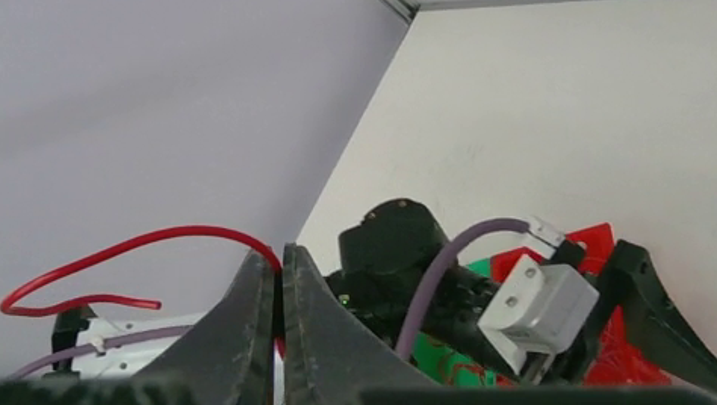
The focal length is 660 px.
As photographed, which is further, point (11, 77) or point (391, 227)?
point (11, 77)

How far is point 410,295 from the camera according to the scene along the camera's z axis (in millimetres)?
423

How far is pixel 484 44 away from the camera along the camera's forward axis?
37.18 inches

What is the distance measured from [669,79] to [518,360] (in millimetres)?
452

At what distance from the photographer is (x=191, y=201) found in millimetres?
999

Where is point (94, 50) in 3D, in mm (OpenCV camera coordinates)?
(-369, -212, 869)

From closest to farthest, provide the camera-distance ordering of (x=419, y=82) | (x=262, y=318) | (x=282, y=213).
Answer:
(x=262, y=318) → (x=419, y=82) → (x=282, y=213)

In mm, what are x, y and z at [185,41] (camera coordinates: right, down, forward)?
(-258, -239, 939)

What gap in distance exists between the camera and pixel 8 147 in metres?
0.834

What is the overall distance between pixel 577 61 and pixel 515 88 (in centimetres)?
8.4

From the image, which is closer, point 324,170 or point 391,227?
point 391,227

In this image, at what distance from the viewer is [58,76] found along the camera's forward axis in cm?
85.1

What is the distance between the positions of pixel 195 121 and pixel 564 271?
0.734 metres

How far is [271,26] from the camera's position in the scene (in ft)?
3.317

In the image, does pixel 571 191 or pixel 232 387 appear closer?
pixel 232 387

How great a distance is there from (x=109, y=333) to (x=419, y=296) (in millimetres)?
244

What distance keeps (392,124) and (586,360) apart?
63.8 cm

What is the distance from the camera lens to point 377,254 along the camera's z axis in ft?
1.385

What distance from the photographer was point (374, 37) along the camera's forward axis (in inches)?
44.19

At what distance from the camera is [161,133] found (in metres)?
0.948

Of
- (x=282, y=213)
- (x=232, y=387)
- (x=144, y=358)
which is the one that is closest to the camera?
(x=232, y=387)

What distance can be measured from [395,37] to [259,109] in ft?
0.936

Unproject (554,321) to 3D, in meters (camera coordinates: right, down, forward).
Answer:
(0.100, 0.061, 0.352)
